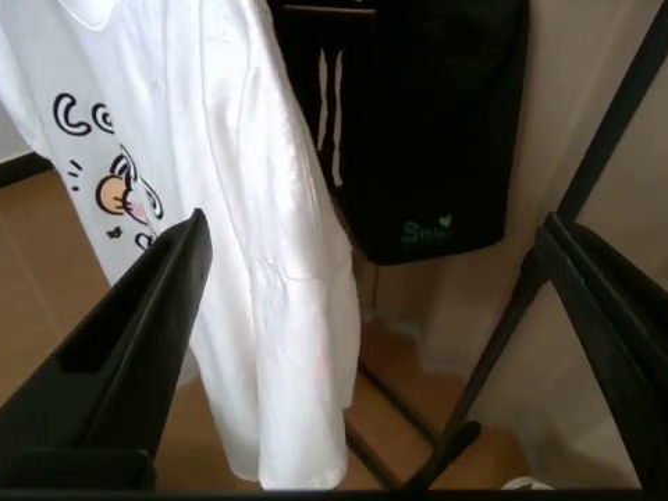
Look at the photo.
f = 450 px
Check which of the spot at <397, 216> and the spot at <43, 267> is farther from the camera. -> the spot at <43, 267>
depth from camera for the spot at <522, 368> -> about 1008 millimetres
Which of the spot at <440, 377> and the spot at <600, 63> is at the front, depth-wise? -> the spot at <600, 63>
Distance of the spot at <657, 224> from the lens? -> about 606 millimetres
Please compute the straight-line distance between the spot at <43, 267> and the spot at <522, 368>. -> about 1443 millimetres
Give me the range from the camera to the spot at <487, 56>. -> about 543 millimetres
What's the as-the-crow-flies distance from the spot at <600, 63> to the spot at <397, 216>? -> about 351 millimetres
